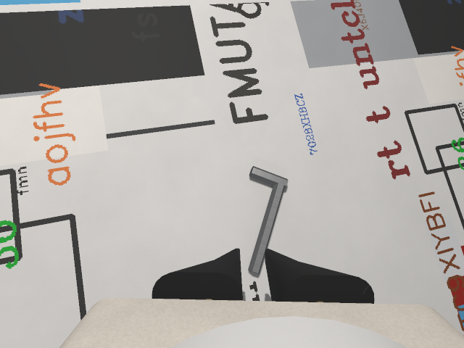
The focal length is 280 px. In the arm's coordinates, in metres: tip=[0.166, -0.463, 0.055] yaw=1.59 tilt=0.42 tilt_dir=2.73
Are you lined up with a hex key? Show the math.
Hex key: at (268, 215)
Spot straight below the gripper: (232, 248)
Offset right in the image ≈ 0.024 m
Offset up in the image ≈ 0.024 m
Image right, in the arm's axes = (cos(yaw), sin(yaw)) = (cos(1.59), sin(1.59)) = (-0.019, 1.000)
Image up, in the arm's axes = (-sin(yaw), cos(yaw)) = (-1.000, -0.019)
Move = offset right · image right + offset up · image up = 0.024 · (-0.019, 1.000) + 0.024 · (-1.000, -0.019) = (-0.024, 0.024) m
Target = tip + move = (0.166, -0.463) + (-0.024, 0.024) = (0.142, -0.439) m
Distance to move = √((-0.024)² + 0.024²) = 0.034 m
Lined up (within 0.02 m)? 0.034 ≥ 0.02, so no
